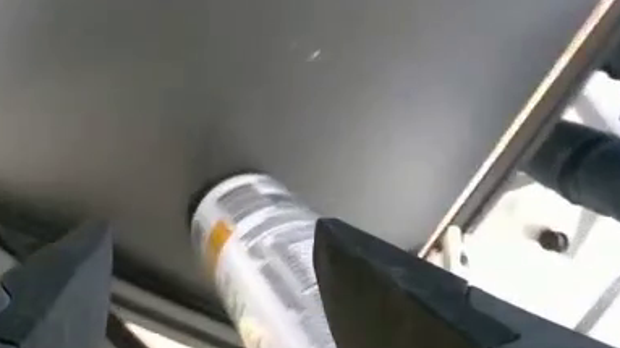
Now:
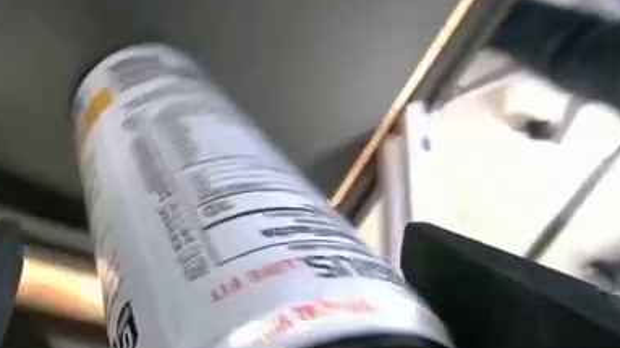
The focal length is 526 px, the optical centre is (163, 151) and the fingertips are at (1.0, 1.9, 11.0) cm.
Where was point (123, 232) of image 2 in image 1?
[276, 338]
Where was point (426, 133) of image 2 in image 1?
[463, 248]
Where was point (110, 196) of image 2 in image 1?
[256, 311]
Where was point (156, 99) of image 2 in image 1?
[268, 230]
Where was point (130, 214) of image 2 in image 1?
[277, 325]
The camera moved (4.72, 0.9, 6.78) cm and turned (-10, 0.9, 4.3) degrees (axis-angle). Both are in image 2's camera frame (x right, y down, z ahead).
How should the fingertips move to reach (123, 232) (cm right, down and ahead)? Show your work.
Same point in image 1: (276, 338)
Lens distortion: small
Corrected for the turn = (276, 338) rotated by (10, -0.9, -4.3) degrees = (272, 231)
Shift in x = 272 - 123 = 149 px
Pixels from centre = 272 - 163 = 109 px
Depth = (focal length * move right - pixels from centre * move ahead) / shift = (526 * 4.72 - 109 * 6.78) / 149 = (2482.72 - 739.02) / 149 = 1743.7 / 149 = 11.7 cm
Right of the camera = (x - centre x) * depth / focal length = (123 - 163) * 11.7 / 526 = -0.9 cm
Down from the camera = (y - centre y) * depth / focal length = (232 - 151) * 11.7 / 526 = 1.8 cm
From the fingertips = (right, down, depth) - fingertips = (-0.9, 1.8, 11.7) - (1.0, 1.9, 11.0) = (-1.9, -0.1, 0.7) cm
Between the fingers? maybe
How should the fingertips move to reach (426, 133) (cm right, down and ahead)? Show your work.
Same point in image 1: (463, 248)
Lens distortion: too large to triangulate
Estimated depth ≈ 25.6 cm
Right of the camera = (x - centre x) * depth / focal length = (426 - 163) * 25.6 / 526 = 12.8 cm
Down from the camera = (y - centre y) * depth / focal length = (133 - 151) * 25.6 / 526 = -0.9 cm
From the fingertips = (right, down, depth) - fingertips = (12.8, -0.9, 25.6) - (1.0, 1.9, 11.0) = (11.8, -2.8, 14.6) cm
Between the fingers? no
